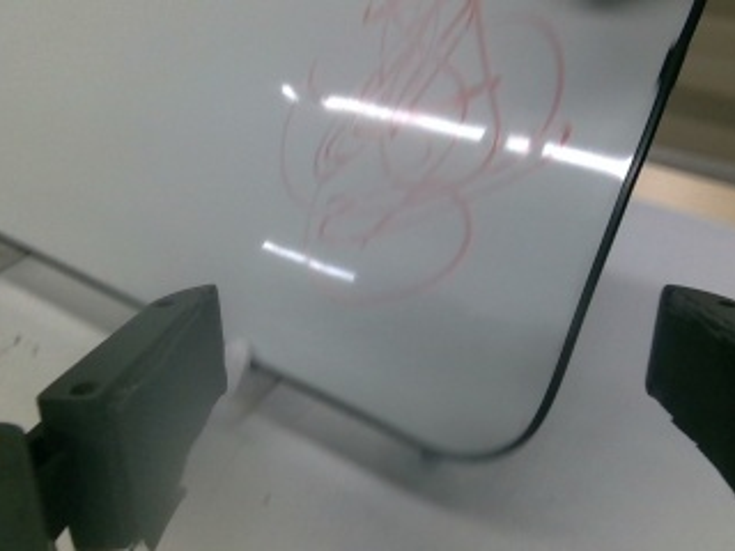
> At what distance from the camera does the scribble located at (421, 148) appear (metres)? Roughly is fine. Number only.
0.17
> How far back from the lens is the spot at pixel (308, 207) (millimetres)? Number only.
188
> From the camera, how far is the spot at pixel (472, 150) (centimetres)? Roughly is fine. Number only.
17
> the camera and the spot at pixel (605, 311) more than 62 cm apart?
Nope.
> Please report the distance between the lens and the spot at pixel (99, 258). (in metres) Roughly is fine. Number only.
0.22
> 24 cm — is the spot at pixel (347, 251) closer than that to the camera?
Yep.
